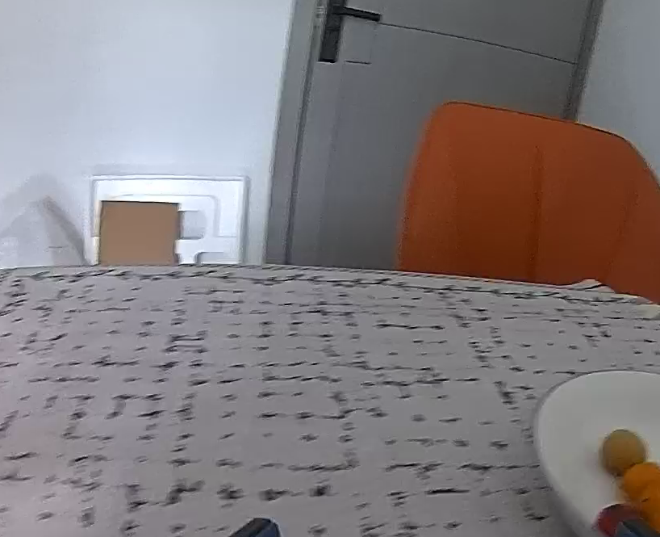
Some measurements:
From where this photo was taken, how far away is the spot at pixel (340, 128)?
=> ~169.6cm
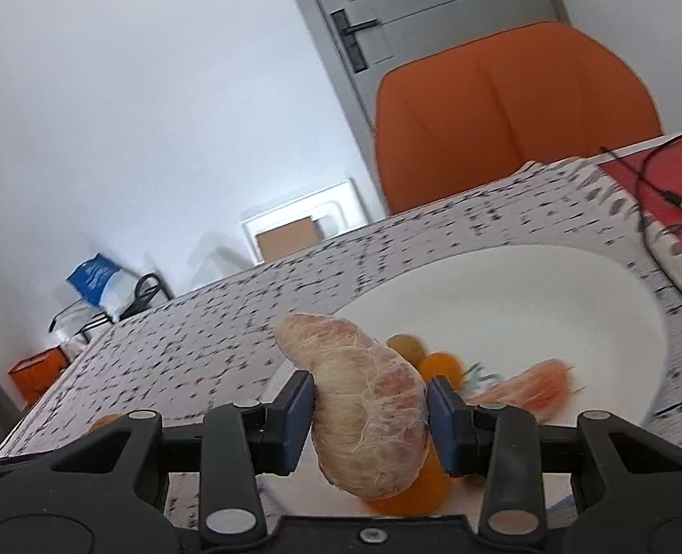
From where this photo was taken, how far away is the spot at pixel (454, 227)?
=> ~43.0cm
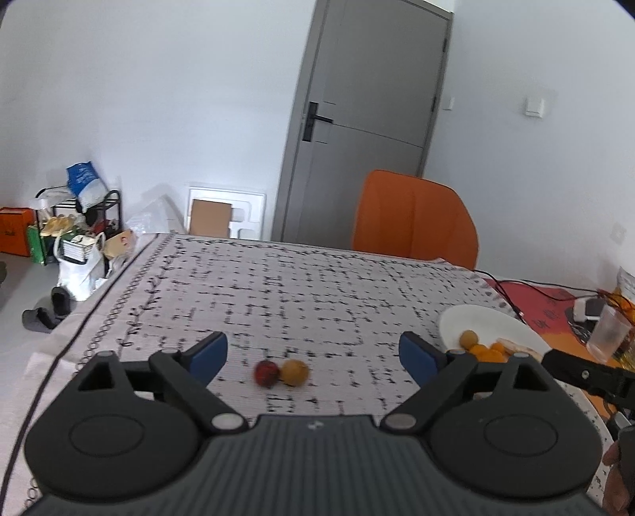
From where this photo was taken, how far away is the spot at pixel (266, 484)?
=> ~4.1cm
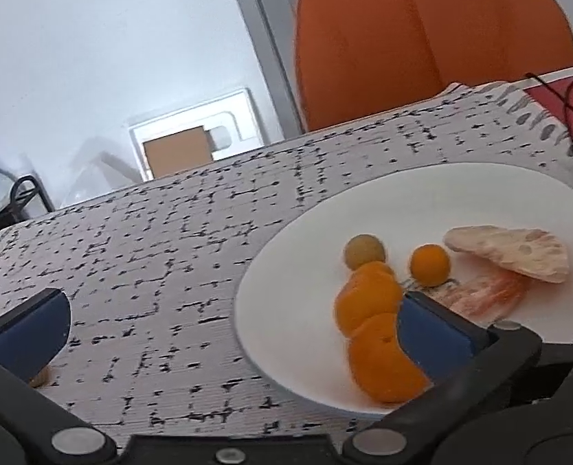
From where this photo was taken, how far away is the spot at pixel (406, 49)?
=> ~77.5cm
